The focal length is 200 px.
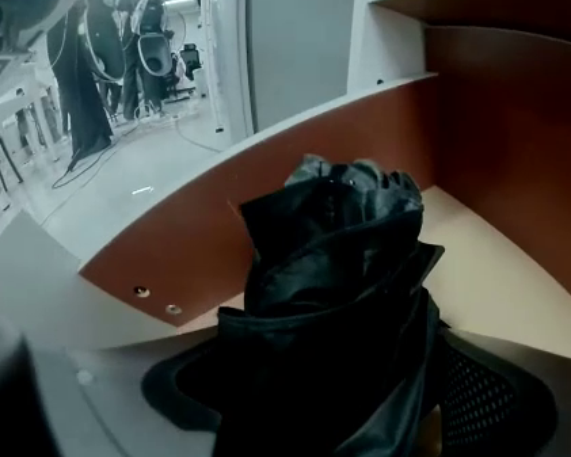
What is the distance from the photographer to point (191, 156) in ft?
2.40

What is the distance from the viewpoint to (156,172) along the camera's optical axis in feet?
2.22

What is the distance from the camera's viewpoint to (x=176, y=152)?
79.5 centimetres

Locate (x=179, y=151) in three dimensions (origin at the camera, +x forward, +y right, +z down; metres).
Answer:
(0.806, -0.438, -0.307)

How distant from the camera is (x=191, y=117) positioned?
129.7 centimetres

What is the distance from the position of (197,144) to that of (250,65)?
1.761 ft

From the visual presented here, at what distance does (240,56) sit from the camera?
1.172 feet

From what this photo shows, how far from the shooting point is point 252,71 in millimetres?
384

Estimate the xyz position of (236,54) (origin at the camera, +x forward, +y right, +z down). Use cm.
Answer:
(35.2, -11.7, -34.3)

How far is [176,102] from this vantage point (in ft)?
8.97

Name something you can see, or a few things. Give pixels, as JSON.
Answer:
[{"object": "umbrella", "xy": [331, 271]}, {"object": "open drawer", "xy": [558, 163]}]

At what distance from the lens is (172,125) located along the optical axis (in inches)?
47.31
